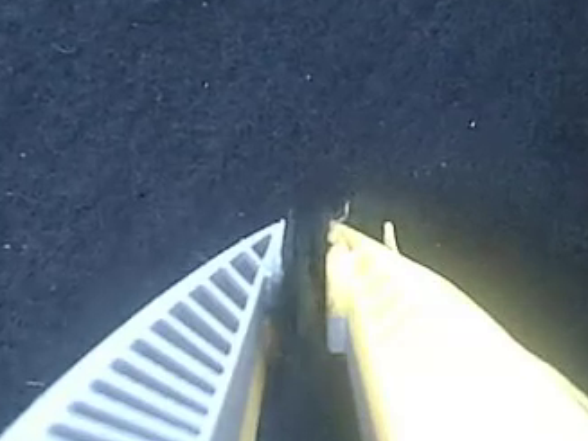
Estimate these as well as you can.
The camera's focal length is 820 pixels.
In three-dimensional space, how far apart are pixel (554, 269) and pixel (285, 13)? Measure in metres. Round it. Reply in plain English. In the real scene, pixel (554, 269) and pixel (285, 13) are separated by 0.07 meters, point to point.
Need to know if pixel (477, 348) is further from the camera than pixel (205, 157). No
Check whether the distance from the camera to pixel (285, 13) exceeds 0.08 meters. Yes
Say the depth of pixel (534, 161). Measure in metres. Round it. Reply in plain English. From the look of it, pixel (534, 161) is 0.16 meters from the camera.
